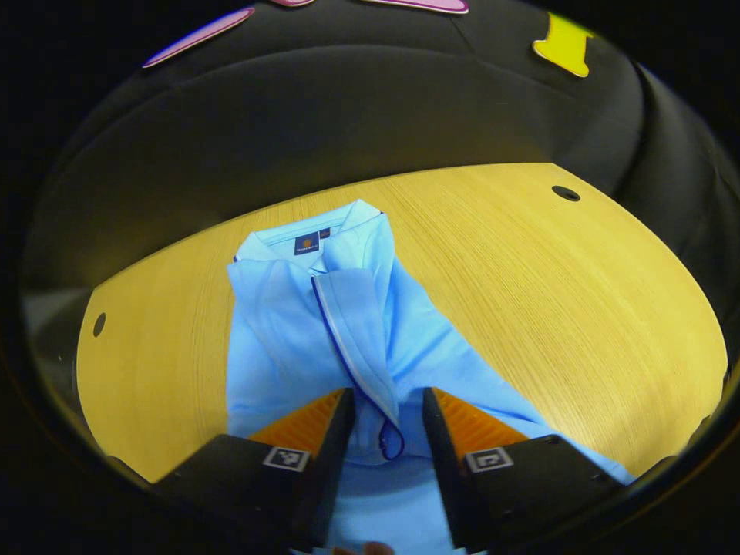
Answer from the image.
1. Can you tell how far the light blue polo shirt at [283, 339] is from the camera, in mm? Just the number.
165
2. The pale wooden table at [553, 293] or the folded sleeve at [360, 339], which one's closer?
folded sleeve
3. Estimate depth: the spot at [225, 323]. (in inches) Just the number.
7.9
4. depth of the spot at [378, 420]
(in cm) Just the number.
11.7
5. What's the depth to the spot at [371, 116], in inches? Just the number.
9.0
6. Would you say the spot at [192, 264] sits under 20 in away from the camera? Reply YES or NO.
YES.
